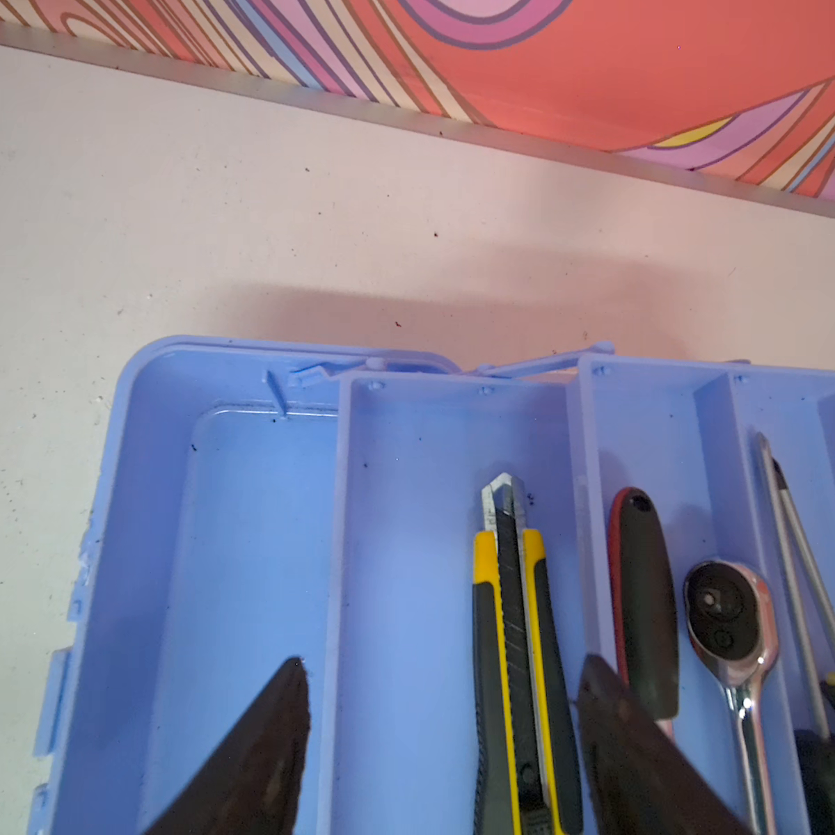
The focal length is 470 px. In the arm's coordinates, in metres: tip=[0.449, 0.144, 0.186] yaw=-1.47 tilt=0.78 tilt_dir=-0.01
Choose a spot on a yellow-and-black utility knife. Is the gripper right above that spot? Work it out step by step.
Yellow-and-black utility knife: pixel (529, 790)
Spot straight below the gripper: (403, 631)
Gap right in the image ~ 0.045 m
Gap up in the image ~ -0.049 m
Image right, in the arm's axes = (cos(yaw), sin(yaw)) = (cos(-1.47), sin(-1.47)) = (0.101, -0.995)
Image up, in the arm's axes = (-sin(yaw), cos(yaw)) = (0.995, 0.101)
Move = gap right * image right + gap up * image up = 0.045 * (0.101, -0.995) + (-0.049) * (0.995, 0.101) = (-0.044, -0.050) m
New position = tip + move = (0.449, 0.144) + (-0.044, -0.050) = (0.405, 0.094) m
Distance to move = sqrt((-0.044)**2 + (-0.050)**2) = 0.067 m
Lined up (within 0.02 m)? 0.067 >= 0.02, so no
